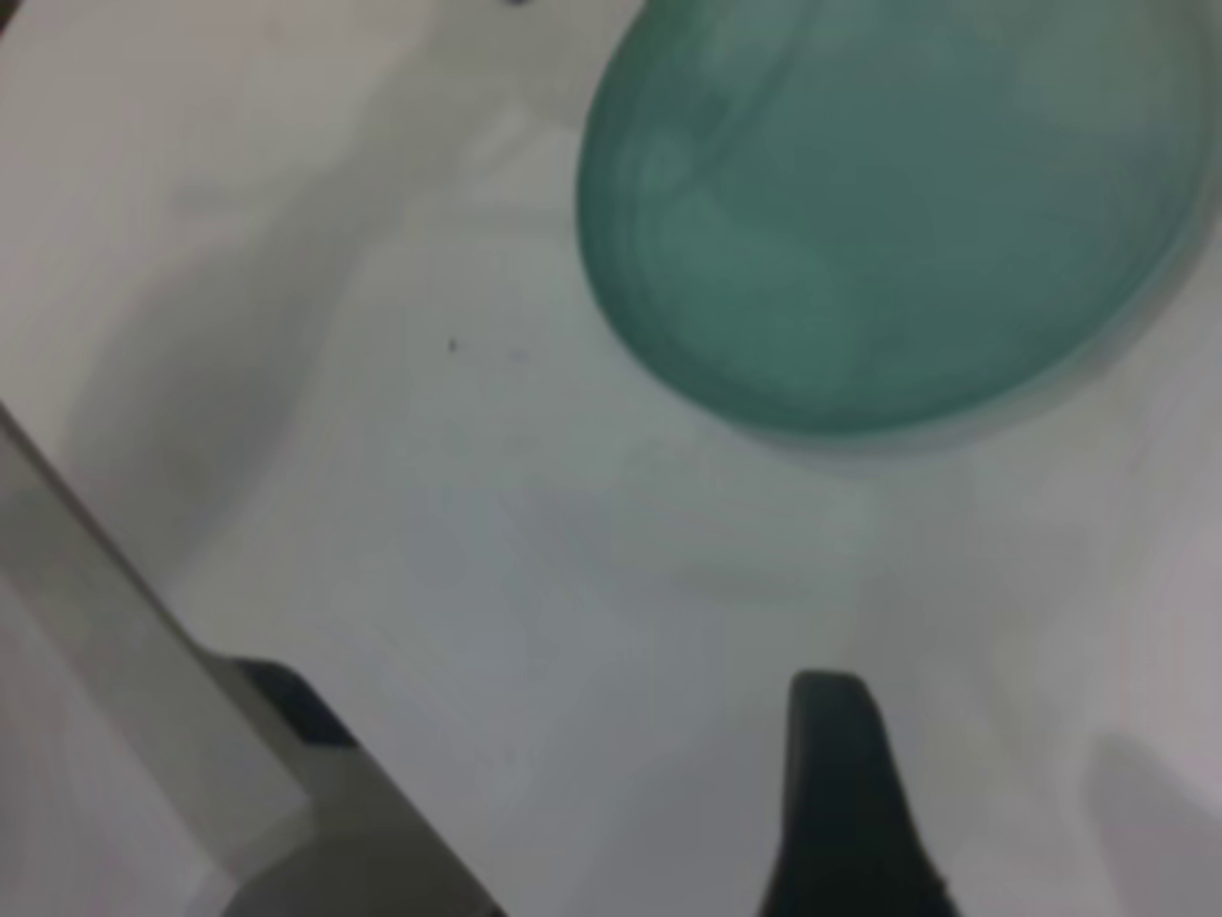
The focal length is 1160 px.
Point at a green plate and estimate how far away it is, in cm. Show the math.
Location: (898, 213)
Opposite edges: (577, 218), (1205, 218)
Span in the image = 1205 - 577 = 628 px
True span ≈ 19.6 cm
Depth = focal length × true span / span in the image = 1160 × 19.6 / 628 = 36.2 cm
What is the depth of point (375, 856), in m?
0.40
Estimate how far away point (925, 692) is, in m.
0.33
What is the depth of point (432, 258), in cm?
46.2
